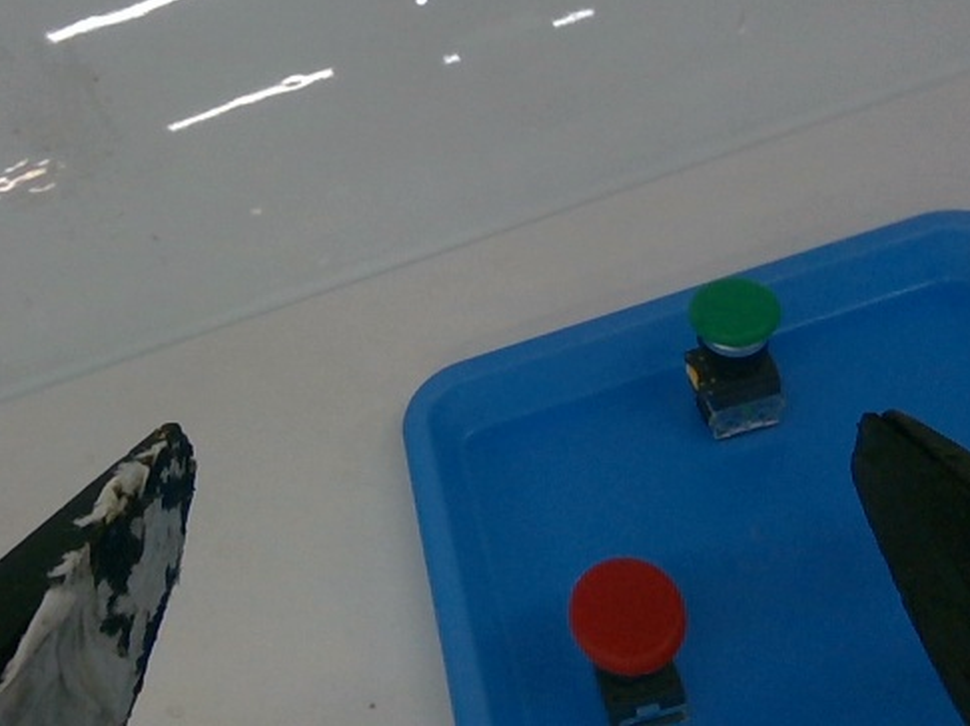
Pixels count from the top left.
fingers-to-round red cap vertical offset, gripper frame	down by 0.159 m
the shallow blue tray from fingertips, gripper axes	right by 0.048 m, then down by 0.211 m, then forward by 0.220 m
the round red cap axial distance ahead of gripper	0.094 m
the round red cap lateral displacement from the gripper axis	right by 0.049 m
